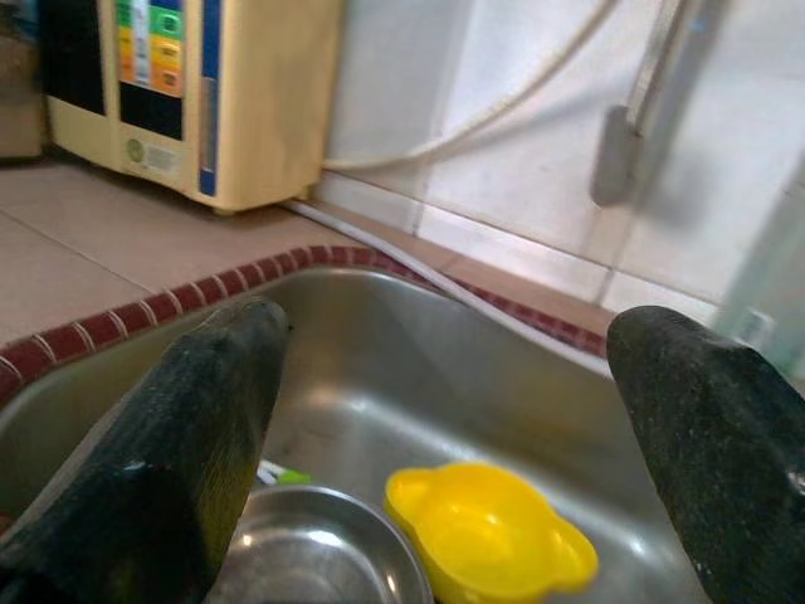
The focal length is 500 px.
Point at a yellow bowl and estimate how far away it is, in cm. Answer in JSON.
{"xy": [486, 535], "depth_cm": 35.4}
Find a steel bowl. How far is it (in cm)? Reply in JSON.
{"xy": [313, 553], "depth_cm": 33.2}
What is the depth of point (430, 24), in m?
0.453
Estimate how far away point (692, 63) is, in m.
0.370
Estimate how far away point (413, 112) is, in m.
0.480
